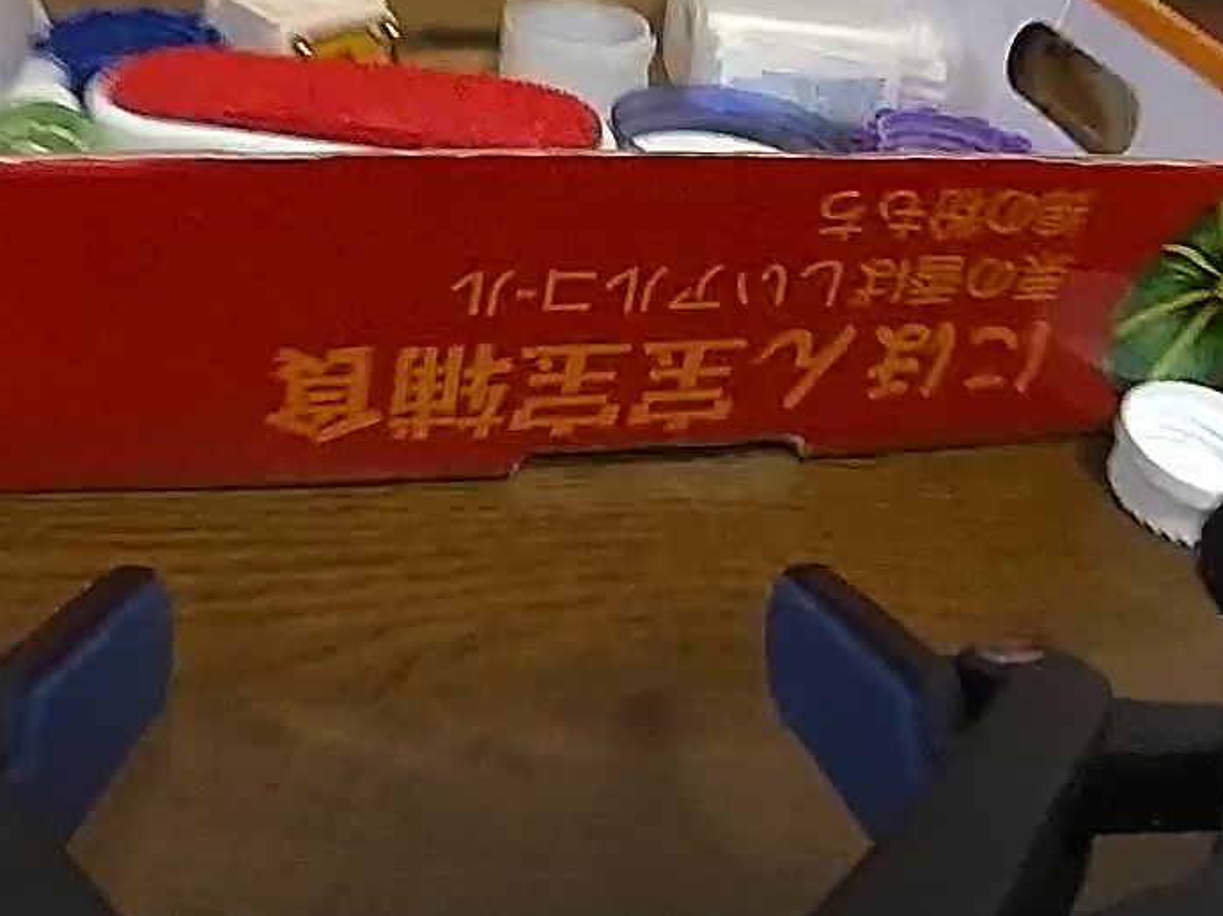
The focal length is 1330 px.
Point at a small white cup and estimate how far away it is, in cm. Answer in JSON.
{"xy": [582, 45], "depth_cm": 39.5}
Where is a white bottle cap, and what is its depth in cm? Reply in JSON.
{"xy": [1191, 445], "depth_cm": 24.3}
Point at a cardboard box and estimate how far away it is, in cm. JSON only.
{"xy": [109, 318], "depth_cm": 20.9}
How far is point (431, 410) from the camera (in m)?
0.23
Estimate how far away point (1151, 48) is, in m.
0.32
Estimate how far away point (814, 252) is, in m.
0.23
